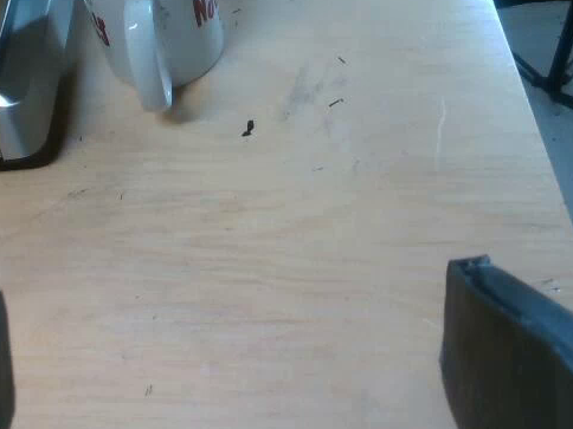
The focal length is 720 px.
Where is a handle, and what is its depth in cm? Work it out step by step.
Position in the image: (150, 76)
Opposite edges: (127, 53), (159, 47)
Apparent size = √((159 - 127)² + (53 - 47)²) = 33 px
Actual size ≈ 1.8 cm
Distance = focal length × actual size / apparent size = 720 × 1.8 / 33 = 39.3 cm
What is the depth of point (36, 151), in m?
0.451
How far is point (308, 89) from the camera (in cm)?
45.2
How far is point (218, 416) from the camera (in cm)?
33.4
